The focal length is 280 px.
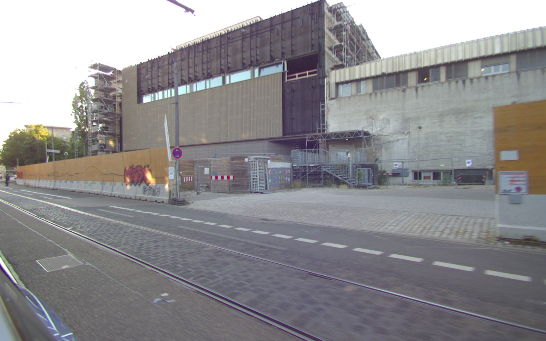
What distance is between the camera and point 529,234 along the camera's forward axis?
6071 mm

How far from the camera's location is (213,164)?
2116 centimetres

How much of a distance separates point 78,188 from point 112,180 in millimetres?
7678

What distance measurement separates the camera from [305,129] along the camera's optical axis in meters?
31.3

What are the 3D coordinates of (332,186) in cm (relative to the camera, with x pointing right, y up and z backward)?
(464, -123, -2085)

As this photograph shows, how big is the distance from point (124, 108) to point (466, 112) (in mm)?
48701

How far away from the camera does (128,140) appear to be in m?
48.3

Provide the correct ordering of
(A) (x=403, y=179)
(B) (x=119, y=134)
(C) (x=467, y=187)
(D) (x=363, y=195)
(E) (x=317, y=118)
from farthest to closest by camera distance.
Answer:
1. (B) (x=119, y=134)
2. (E) (x=317, y=118)
3. (A) (x=403, y=179)
4. (C) (x=467, y=187)
5. (D) (x=363, y=195)

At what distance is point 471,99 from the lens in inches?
920

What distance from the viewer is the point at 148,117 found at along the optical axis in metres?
45.4

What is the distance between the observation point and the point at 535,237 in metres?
6.19

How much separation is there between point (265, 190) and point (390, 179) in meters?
13.3

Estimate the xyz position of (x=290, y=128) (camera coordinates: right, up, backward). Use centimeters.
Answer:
(246, 453, -3216)

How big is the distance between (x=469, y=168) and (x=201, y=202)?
856 inches

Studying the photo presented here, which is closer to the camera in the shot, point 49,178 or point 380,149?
point 380,149

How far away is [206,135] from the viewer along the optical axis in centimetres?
3860

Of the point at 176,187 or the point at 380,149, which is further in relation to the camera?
the point at 380,149

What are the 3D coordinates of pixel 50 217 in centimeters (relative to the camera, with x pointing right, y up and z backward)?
(-804, -172, -1047)

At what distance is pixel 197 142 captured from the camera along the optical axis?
1560 inches

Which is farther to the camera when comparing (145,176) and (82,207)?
(145,176)

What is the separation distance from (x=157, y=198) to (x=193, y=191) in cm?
646

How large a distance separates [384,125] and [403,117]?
1.66 meters

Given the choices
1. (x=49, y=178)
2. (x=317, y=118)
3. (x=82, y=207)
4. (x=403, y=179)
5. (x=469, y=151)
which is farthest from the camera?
(x=49, y=178)
